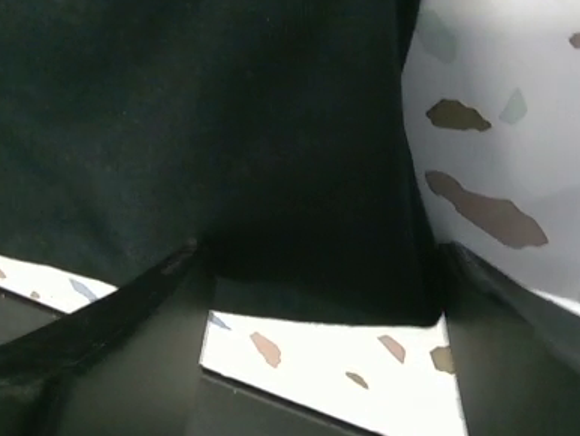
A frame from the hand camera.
- measured fingertip distance to the hem at (317, 263): 1.0 centimeters
